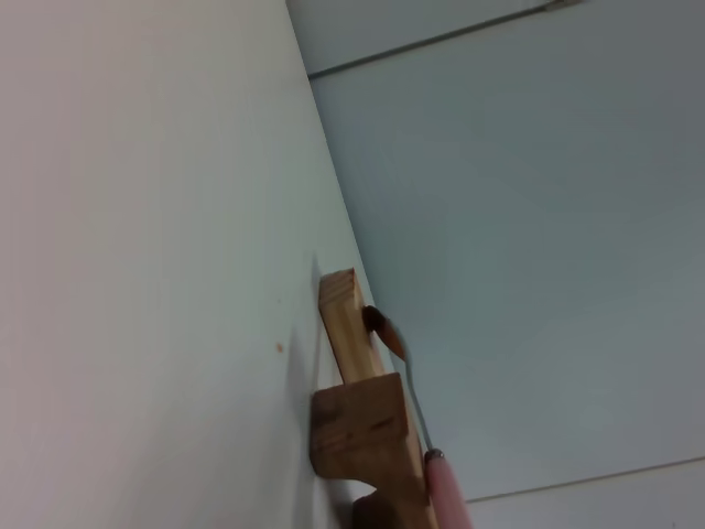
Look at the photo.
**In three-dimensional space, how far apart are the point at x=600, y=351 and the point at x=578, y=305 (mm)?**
The direct distance between the point at x=600, y=351 and the point at x=578, y=305 works out to 45 mm.

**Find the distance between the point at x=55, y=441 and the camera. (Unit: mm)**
Judging by eye, the point at x=55, y=441 is 81 mm from the camera.

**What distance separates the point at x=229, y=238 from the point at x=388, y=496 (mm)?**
The actual distance between the point at x=229, y=238 and the point at x=388, y=496 is close to 88 mm.

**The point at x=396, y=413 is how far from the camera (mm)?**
Looking through the camera, the point at x=396, y=413 is about 194 mm away.

